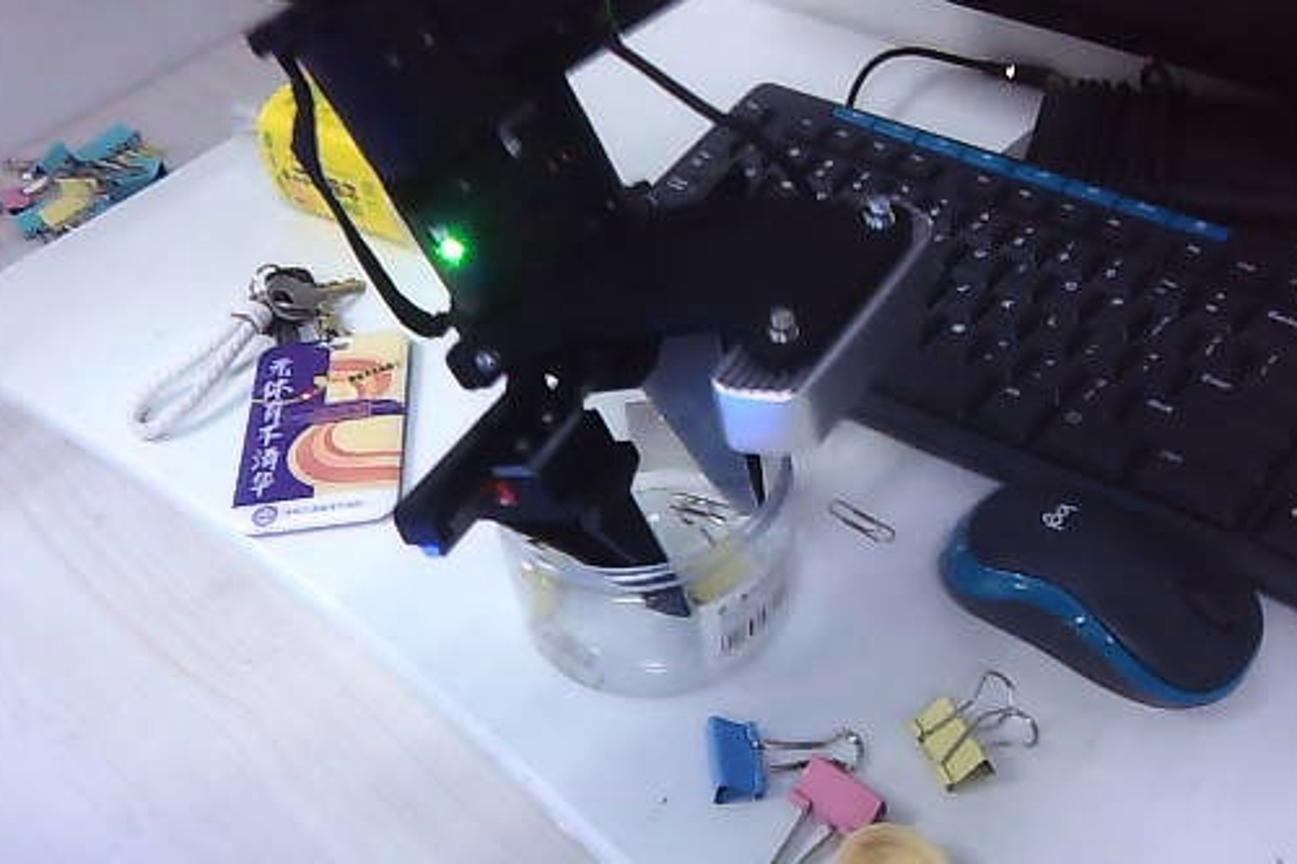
Is the mouse at 1124,598 too wide for the robot's fingers, which open to 10 cm? no
If the yellow clip at 945,727 had to go to where the mouse at 1124,598 is, what would the move be in the camera's left/right, up/down and forward/back directions? Use centimetres. 5.2 to the right, 4.0 up, 0.6 back
